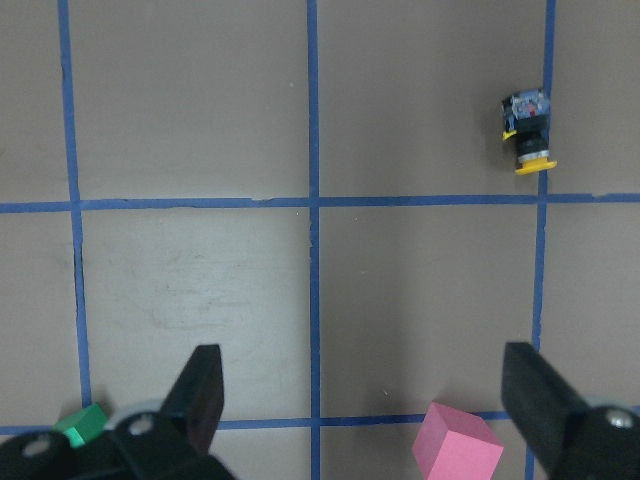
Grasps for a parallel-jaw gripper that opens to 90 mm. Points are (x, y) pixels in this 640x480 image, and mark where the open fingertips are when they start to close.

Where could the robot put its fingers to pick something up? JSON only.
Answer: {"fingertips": [[490, 138], [547, 130]]}

